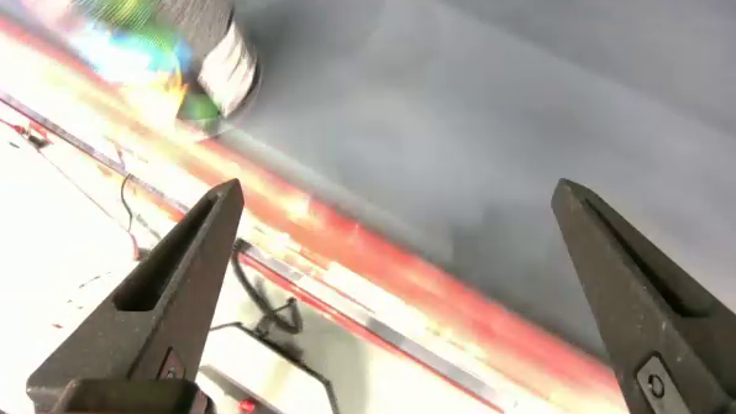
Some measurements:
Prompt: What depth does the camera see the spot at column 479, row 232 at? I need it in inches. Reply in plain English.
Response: The spot at column 479, row 232 sits 8.0 in from the camera.

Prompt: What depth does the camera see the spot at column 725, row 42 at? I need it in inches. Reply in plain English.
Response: The spot at column 725, row 42 sits 9.7 in from the camera.

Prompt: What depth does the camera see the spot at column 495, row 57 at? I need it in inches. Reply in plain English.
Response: The spot at column 495, row 57 sits 9.4 in from the camera.

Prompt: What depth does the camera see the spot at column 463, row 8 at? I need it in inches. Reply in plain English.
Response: The spot at column 463, row 8 sits 9.8 in from the camera.

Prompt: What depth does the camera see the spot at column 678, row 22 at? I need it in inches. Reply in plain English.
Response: The spot at column 678, row 22 sits 9.8 in from the camera.

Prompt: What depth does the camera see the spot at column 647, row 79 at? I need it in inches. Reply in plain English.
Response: The spot at column 647, row 79 sits 9.3 in from the camera.

